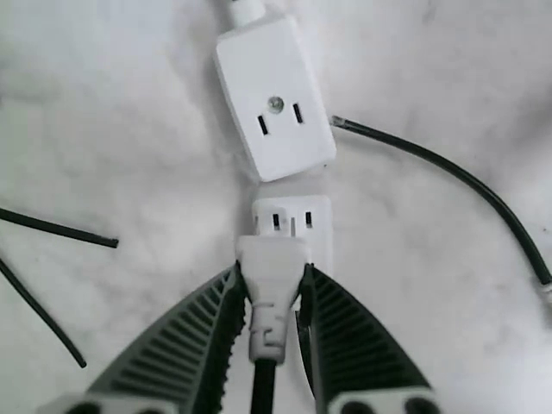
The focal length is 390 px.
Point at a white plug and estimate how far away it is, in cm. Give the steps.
Location: (272, 259)
Edges: (271, 236), (271, 359)
Span in pixels = 359 - 236 = 123 px
Actual span ≈ 3.7 cm
Distance from the camera = focal length · actual span / span in pixels = 390 · 3.7 / 123 = 11.7 cm
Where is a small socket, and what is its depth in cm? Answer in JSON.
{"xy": [317, 227], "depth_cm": 15.2}
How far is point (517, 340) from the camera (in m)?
0.199
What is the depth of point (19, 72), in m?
0.139
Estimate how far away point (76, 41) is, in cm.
13.5
